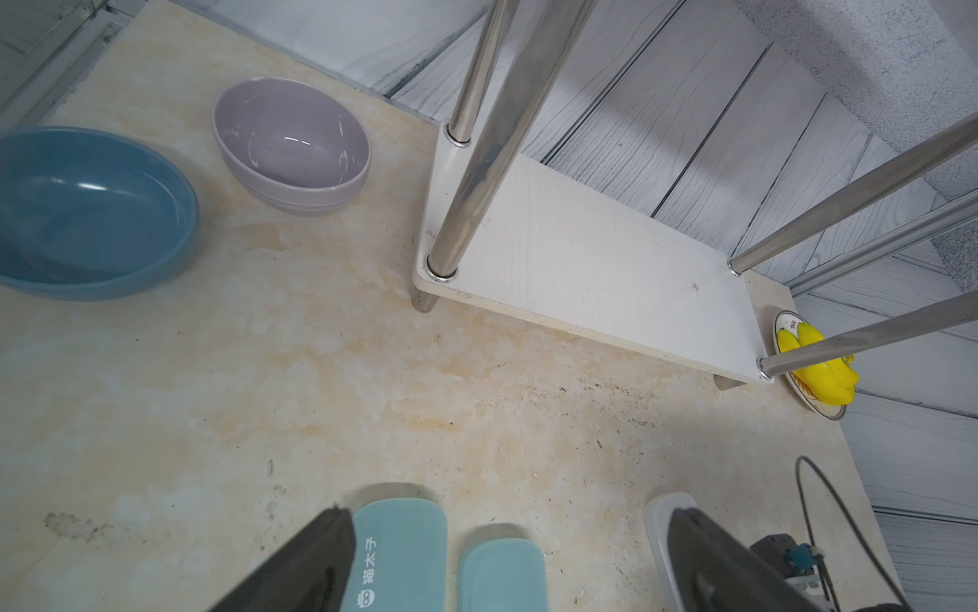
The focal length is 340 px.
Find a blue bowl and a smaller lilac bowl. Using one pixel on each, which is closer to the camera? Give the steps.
Blue bowl: pixel (100, 215), depth ≈ 24.6 cm
Smaller lilac bowl: pixel (293, 141), depth ≈ 31.7 cm
Comparison: 24.6 < 31.7
Closer: blue bowl
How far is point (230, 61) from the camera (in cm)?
34.6
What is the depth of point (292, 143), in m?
0.317
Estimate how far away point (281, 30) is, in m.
0.387
